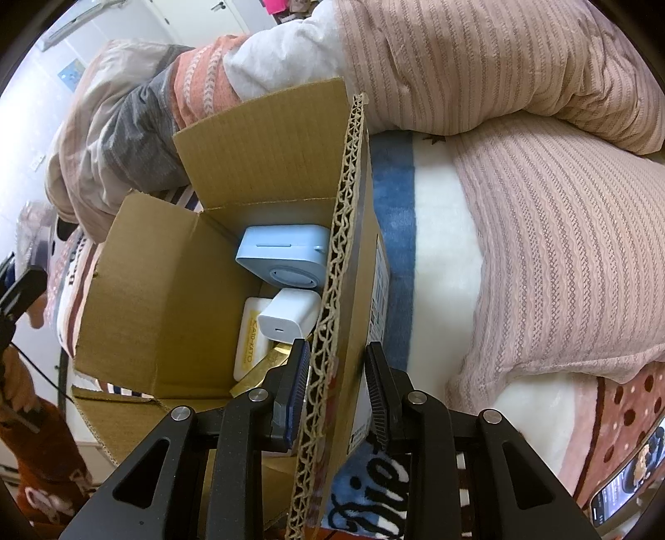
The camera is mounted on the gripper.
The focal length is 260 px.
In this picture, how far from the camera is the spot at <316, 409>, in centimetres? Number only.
6
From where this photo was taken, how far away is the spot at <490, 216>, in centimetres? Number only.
18
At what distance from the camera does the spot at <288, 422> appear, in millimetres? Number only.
68
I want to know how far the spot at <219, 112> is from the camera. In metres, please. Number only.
0.12
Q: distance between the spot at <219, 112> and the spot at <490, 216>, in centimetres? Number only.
21
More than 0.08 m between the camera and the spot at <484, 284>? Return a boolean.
True
